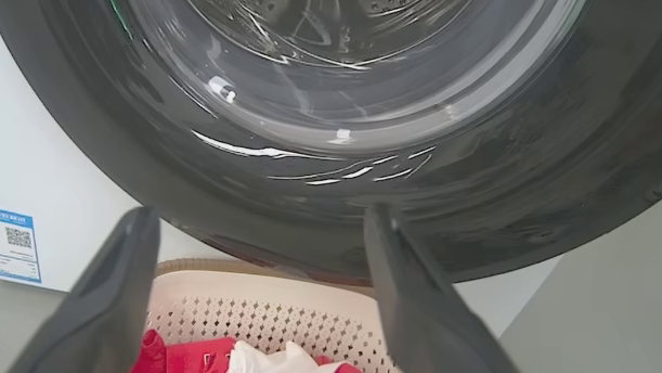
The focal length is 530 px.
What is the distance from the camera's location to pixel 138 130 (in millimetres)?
419

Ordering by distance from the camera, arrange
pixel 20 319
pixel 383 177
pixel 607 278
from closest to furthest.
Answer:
pixel 383 177
pixel 20 319
pixel 607 278

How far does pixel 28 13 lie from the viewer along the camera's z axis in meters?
0.35

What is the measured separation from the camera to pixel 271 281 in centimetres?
56.3

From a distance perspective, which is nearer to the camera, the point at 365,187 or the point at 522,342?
the point at 365,187

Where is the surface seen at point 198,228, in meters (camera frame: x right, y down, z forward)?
(-0.116, 0.037, 0.462)

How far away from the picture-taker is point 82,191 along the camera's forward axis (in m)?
0.51

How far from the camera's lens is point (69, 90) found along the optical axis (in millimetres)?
395

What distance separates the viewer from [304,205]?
452mm

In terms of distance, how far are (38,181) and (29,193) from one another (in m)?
0.02

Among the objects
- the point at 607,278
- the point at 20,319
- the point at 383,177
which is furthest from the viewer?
the point at 607,278

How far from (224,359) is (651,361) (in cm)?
61.9

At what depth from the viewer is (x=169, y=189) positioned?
1.470 ft

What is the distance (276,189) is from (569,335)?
555 millimetres

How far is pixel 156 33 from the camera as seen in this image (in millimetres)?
399

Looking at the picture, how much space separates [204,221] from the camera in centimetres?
45.8

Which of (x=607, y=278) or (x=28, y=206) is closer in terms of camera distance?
(x=28, y=206)

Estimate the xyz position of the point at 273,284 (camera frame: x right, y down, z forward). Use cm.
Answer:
(-6.1, 10.3, 56.7)

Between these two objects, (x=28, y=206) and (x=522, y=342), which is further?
(x=522, y=342)

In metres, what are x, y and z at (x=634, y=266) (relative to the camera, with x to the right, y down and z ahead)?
(0.506, 0.132, 0.975)

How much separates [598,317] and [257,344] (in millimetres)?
538

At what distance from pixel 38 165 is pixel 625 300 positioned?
2.848 feet

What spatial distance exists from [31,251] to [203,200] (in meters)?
0.26
